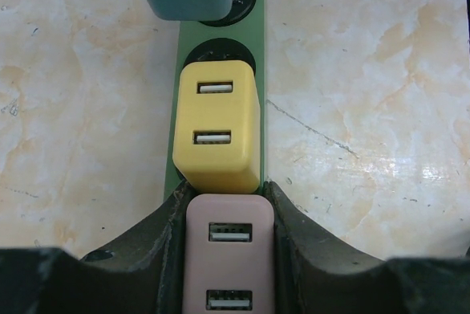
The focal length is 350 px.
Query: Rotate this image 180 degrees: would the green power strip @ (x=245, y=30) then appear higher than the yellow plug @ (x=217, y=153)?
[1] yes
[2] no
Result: 2
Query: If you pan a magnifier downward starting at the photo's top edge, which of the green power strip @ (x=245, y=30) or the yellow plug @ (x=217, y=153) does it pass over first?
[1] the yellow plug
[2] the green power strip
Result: 2
